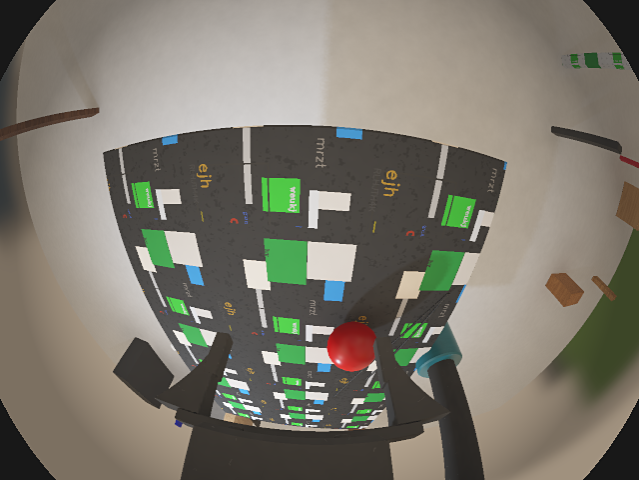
Query: Determine the distance from the ball near (351, 346) to pixel (375, 369). In cm, please.
Result: 17.5
Query: Depth reading at pixel (413, 215), in cm?
Result: 21.2
Query: I need the actual distance from pixel (464, 118) to pixel (193, 120), not the on-screen one. In cm, please.
Result: 128.5
Query: Where along the depth axis is the ball near (351, 346), counting from the camera, in cm?
Result: 23.5
Query: What's the camera's distance to pixel (296, 223), in cm?
Result: 22.4
Query: which is deeper pixel (375, 369) or pixel (464, 118)
Result: pixel (464, 118)
Query: Which is farther from the spot the photo was taken from, pixel (189, 306) or pixel (342, 345)?
Result: pixel (189, 306)
Query: Now find how far pixel (189, 306) is from pixel (296, 223). In cm, please.
Result: 23.4
